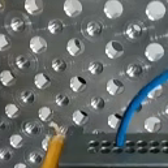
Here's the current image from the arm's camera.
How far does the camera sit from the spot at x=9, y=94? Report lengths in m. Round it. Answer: Maybe 0.22 m.
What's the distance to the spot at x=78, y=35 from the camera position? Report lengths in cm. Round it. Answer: Estimated at 20 cm.
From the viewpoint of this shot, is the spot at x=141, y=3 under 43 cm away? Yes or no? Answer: yes
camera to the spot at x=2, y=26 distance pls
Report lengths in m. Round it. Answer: Its depth is about 0.21 m.
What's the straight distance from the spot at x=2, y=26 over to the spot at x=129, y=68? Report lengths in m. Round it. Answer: Looks like 0.07 m.
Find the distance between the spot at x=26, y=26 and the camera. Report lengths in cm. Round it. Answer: Maybe 20 cm.
